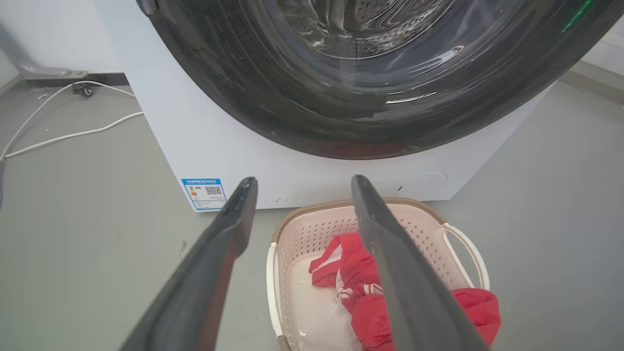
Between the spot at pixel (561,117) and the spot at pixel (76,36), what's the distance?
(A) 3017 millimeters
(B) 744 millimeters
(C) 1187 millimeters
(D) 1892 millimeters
D
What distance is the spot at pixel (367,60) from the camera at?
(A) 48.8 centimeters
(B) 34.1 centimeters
B
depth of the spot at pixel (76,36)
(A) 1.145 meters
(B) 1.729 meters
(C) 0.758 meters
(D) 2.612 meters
C
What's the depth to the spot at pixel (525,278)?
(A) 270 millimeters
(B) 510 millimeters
B
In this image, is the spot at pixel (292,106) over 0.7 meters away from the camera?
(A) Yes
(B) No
B
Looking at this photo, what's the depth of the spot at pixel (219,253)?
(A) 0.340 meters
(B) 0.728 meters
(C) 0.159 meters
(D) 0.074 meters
D
